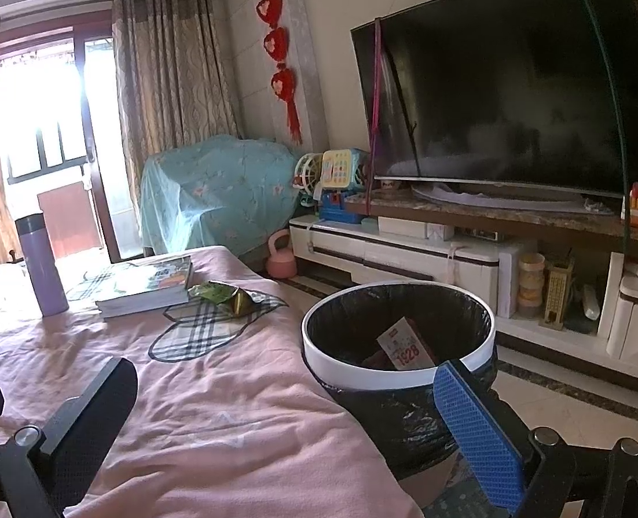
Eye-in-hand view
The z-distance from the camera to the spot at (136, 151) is 7.2 ft.
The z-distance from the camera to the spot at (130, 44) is 6.5 ft.
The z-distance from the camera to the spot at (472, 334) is 1.2 ft.
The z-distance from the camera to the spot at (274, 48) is 6.1 ft.
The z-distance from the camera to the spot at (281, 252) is 6.2 ft.
